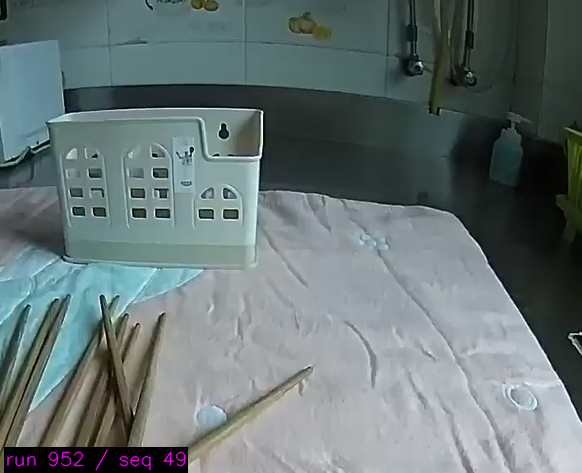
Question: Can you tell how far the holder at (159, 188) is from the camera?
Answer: 450 mm

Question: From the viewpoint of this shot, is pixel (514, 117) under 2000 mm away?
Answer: Yes

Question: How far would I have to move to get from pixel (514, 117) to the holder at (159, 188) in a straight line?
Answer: 892 mm

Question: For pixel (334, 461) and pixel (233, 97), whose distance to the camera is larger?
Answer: Pixel (233, 97)

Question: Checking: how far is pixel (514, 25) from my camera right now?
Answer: 1111 mm

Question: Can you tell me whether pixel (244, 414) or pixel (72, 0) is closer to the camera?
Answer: Pixel (244, 414)

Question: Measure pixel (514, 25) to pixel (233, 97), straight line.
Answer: 739 mm

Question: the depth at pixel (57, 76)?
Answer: 1089 mm

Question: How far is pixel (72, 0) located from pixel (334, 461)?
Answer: 1247 mm

